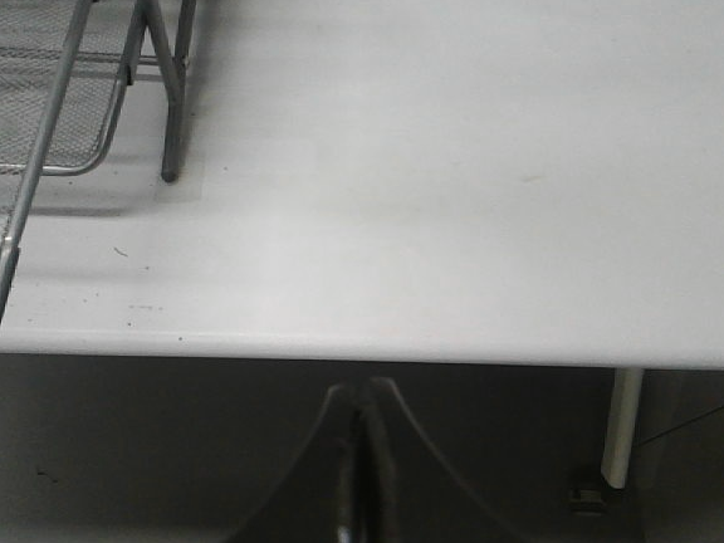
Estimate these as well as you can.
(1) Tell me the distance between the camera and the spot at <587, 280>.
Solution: ~38.9 cm
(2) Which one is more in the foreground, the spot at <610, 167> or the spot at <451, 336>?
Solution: The spot at <451, 336>
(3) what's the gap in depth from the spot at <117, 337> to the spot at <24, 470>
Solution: ~55.9 cm
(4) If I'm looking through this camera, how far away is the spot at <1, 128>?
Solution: ~39.3 cm
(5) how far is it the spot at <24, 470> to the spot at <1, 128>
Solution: ~70.7 cm
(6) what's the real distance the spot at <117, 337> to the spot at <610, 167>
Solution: ~33.8 cm
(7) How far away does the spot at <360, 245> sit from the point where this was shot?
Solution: ~39.5 cm
